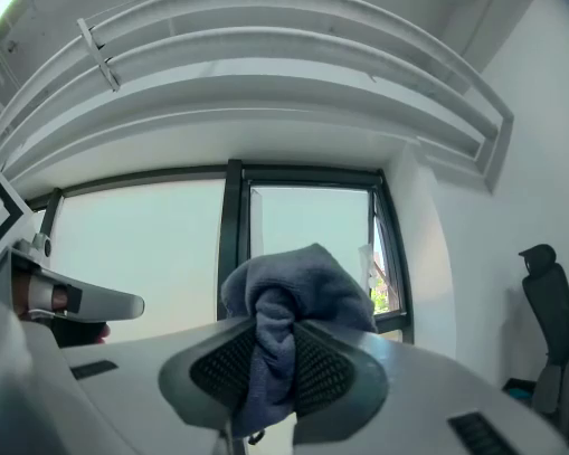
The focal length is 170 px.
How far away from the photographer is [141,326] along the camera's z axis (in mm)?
672

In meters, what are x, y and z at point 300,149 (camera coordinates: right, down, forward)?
(0.085, -0.419, 0.860)

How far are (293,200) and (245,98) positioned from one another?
616mm

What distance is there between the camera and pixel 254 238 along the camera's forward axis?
0.971 meters

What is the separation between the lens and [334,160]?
37.38 inches

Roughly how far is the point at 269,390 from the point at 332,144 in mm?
962

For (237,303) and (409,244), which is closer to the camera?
(237,303)

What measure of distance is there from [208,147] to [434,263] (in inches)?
48.32

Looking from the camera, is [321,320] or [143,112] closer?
[321,320]

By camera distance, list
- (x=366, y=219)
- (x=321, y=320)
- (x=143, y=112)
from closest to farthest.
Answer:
(x=321, y=320) < (x=143, y=112) < (x=366, y=219)

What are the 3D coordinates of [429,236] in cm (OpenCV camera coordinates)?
(67.7, 3.6, 65.1)

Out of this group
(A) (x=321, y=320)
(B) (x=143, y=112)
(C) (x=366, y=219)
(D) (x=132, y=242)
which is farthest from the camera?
(C) (x=366, y=219)

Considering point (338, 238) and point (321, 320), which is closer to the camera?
point (321, 320)

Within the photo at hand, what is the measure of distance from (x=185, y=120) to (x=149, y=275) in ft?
2.703

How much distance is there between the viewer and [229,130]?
0.706m

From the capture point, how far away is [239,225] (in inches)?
30.85

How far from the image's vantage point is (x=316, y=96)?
73.3cm

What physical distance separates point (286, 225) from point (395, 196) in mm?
672

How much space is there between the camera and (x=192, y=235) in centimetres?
83.9

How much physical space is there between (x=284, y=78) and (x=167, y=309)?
4.275 feet

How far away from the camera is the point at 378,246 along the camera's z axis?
1.017 metres

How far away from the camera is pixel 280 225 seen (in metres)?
1.004

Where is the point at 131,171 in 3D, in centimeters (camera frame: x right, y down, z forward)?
(-98.5, -37.3, 83.5)
